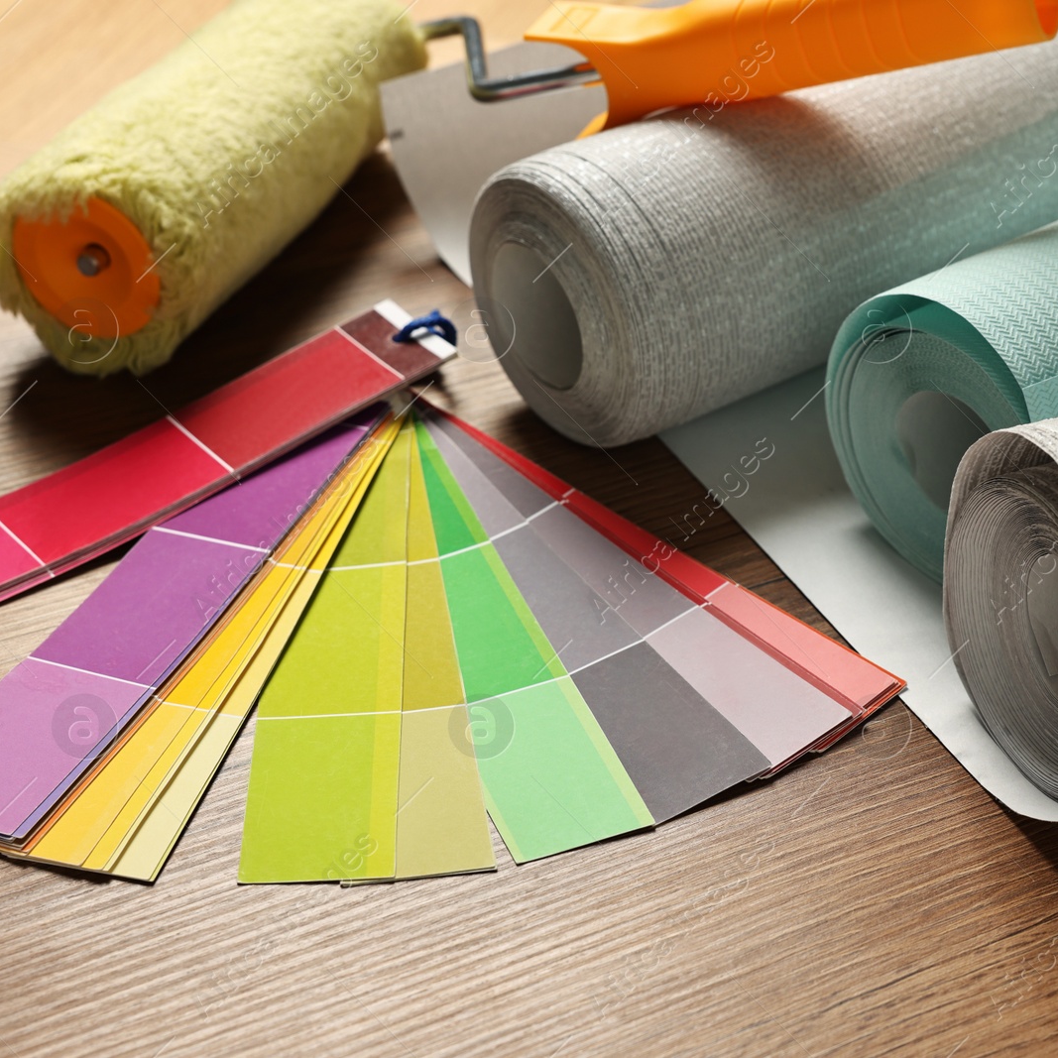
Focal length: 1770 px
| the light green swatch at (338, 708)/the orange roller end cap closer to camera | The light green swatch. |
| distance from the light green swatch at (338, 708) to the orange roller end cap at (89, 270) | 17.4 cm. |
| the orange roller end cap span across | 4.9 cm. |
